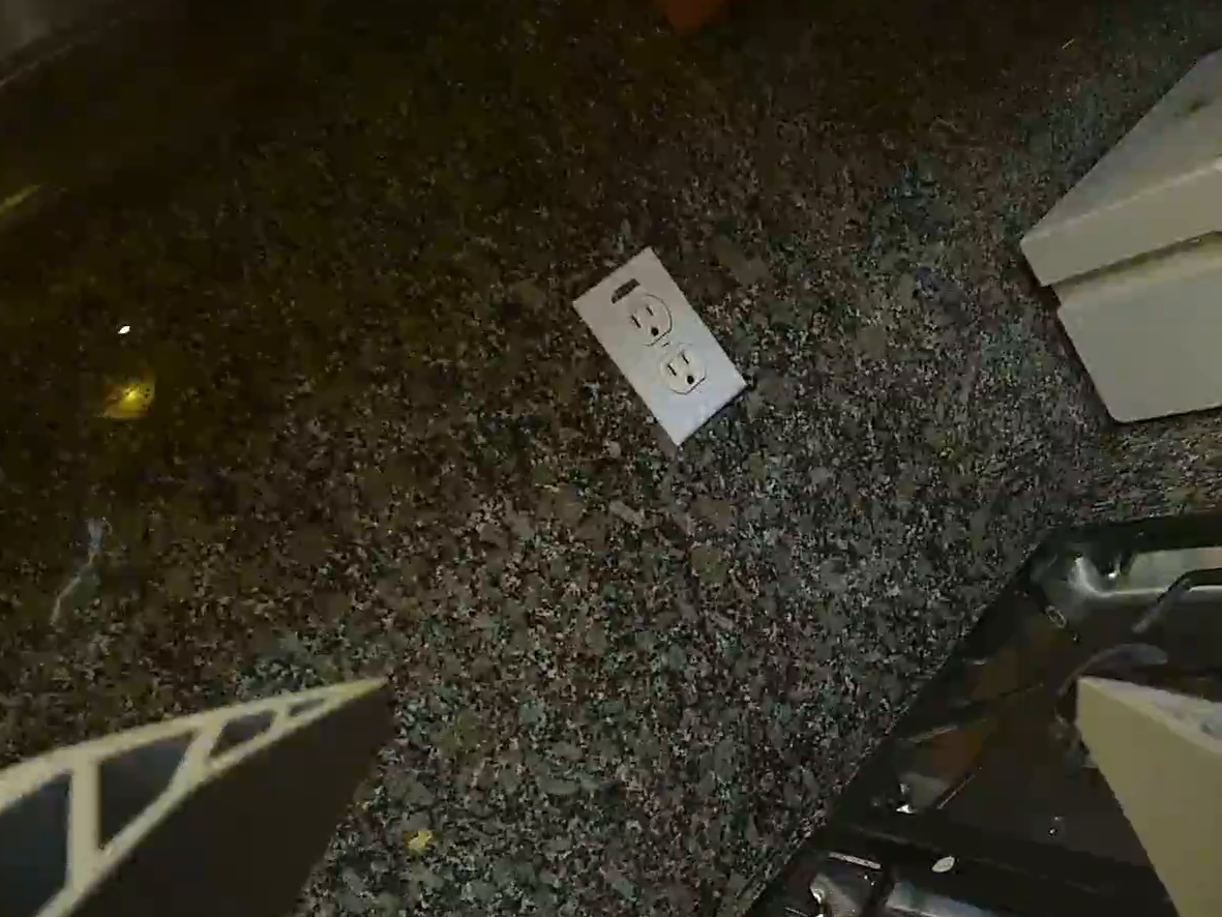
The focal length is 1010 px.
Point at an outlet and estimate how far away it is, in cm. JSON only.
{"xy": [644, 323], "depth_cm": 64.6}
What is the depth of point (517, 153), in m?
0.617
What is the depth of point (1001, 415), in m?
0.789
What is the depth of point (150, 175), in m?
0.510
